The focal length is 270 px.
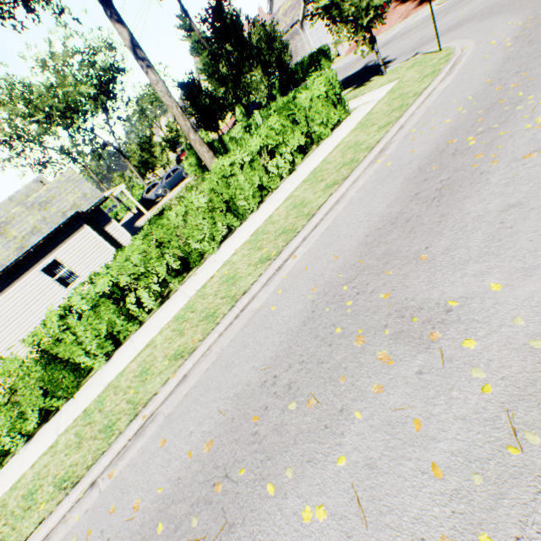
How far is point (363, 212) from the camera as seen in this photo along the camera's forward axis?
17.8 feet

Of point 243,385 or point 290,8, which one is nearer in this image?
point 243,385

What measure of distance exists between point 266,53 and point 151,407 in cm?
1800

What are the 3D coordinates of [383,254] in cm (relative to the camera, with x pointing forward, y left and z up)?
(427, -178, 26)

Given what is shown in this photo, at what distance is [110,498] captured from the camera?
3951 mm

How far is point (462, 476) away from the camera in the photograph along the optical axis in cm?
209

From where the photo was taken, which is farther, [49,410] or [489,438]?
[49,410]

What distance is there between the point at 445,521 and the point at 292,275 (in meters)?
3.84

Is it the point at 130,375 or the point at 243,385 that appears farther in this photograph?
the point at 130,375

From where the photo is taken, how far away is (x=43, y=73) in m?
36.3

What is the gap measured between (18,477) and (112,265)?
4793 millimetres

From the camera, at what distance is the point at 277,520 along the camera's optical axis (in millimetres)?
2570

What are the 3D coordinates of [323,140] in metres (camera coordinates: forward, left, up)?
(10.07, -1.97, 4.83)

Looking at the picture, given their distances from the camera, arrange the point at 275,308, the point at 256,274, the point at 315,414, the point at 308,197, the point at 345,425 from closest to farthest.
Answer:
the point at 345,425 < the point at 315,414 < the point at 275,308 < the point at 256,274 < the point at 308,197

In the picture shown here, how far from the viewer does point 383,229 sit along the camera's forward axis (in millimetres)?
4695

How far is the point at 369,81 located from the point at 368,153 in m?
8.11

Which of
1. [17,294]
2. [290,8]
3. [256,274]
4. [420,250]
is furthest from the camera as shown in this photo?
[290,8]

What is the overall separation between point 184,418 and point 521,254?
4988 millimetres

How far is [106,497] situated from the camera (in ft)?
13.1

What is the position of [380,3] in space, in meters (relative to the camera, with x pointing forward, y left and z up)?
(9.83, -4.01, 9.69)

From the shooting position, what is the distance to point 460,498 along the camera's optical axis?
201 centimetres

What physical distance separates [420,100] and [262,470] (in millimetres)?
9368

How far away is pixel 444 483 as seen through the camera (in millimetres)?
2113
